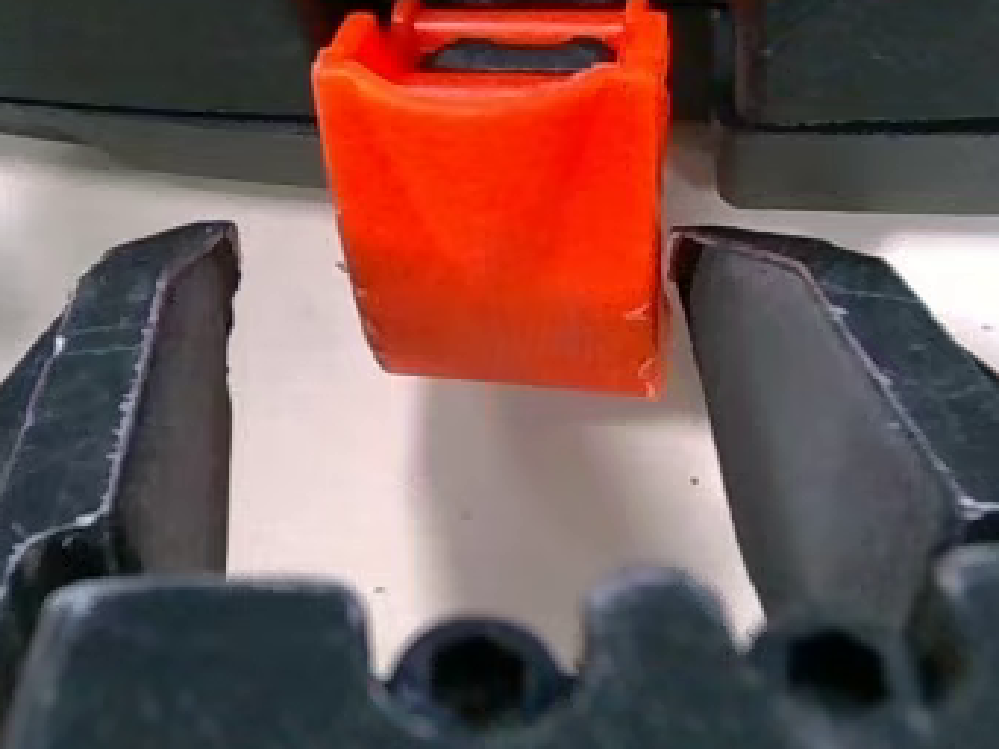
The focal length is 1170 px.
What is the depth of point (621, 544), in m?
0.119
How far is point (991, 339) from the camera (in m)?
0.114
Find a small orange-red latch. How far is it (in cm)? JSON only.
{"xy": [492, 136], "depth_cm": 9.0}
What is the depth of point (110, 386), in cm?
7.1
